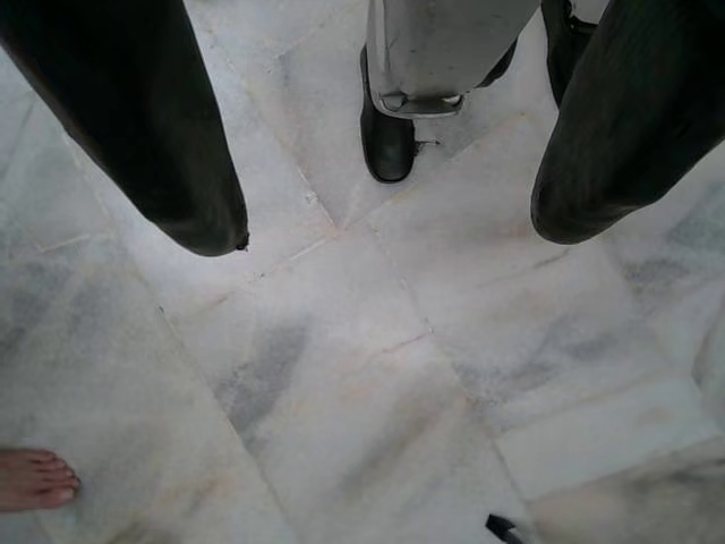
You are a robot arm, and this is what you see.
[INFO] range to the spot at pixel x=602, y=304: 65.9 centimeters
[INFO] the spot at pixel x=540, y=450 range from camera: 67.6 centimeters
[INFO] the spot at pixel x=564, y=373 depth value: 66.9 centimeters
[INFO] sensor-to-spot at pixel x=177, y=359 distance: 67.3 centimeters
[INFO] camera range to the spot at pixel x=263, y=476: 68.2 centimeters
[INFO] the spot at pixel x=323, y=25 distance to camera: 61.8 centimeters
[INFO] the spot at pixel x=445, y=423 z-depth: 67.6 centimeters
